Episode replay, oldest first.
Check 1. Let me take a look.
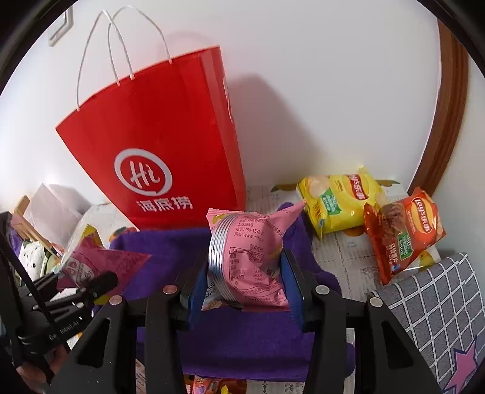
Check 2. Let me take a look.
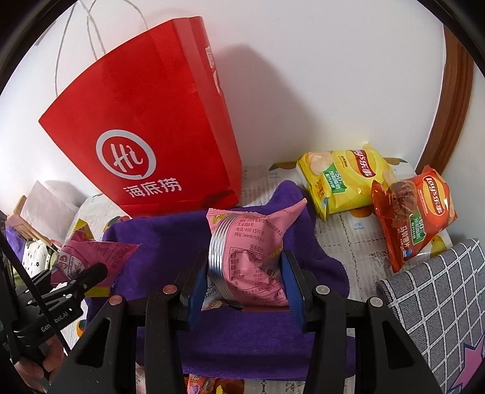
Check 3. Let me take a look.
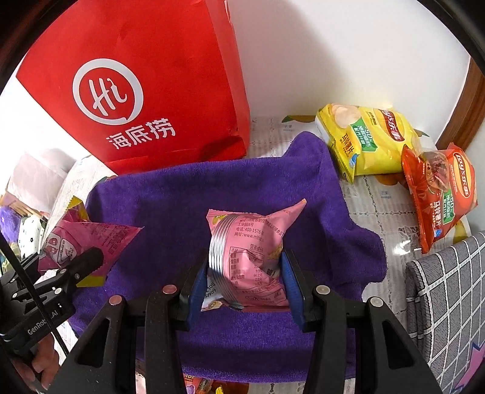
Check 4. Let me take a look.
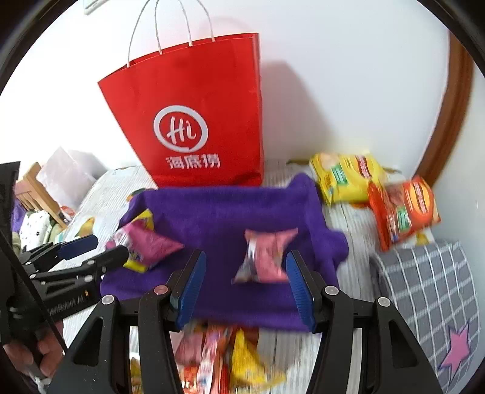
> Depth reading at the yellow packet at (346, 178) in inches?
Roughly 11.7 inches.
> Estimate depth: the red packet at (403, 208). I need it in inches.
Roughly 9.3 inches.
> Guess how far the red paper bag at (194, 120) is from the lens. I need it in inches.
Roughly 8.9 inches.
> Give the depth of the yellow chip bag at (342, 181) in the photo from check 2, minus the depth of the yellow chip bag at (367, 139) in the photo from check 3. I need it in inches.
2.5 inches.
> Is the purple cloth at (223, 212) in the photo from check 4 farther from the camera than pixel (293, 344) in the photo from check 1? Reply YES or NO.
YES.
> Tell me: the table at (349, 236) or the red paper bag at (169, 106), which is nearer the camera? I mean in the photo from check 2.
The red paper bag.
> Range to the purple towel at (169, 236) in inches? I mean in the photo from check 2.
Roughly 10.5 inches.
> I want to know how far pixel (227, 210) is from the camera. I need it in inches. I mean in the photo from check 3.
Roughly 7.9 inches.
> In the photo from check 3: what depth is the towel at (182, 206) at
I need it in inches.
Roughly 8.2 inches.
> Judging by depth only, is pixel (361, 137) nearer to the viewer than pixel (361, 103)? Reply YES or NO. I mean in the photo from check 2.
NO.
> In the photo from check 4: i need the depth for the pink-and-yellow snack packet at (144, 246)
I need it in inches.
Roughly 9.4 inches.
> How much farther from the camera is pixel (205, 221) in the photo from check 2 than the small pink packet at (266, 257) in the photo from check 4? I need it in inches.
1.7 inches.
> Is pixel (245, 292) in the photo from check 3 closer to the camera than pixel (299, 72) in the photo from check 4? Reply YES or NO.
YES.
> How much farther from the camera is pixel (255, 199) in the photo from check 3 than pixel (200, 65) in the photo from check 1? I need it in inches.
3.2 inches.
